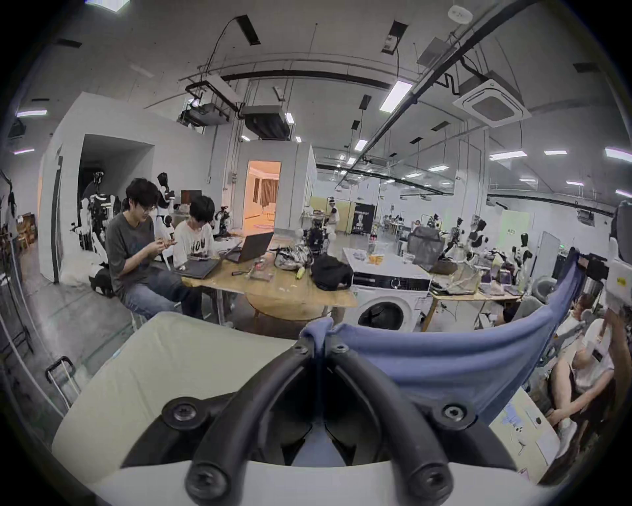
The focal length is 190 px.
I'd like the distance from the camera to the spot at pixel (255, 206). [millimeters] 6196mm
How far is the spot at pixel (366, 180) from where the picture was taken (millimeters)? 7520mm
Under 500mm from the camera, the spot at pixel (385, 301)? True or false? false
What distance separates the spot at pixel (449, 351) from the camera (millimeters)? 130mm
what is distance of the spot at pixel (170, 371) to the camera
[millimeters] 482mm
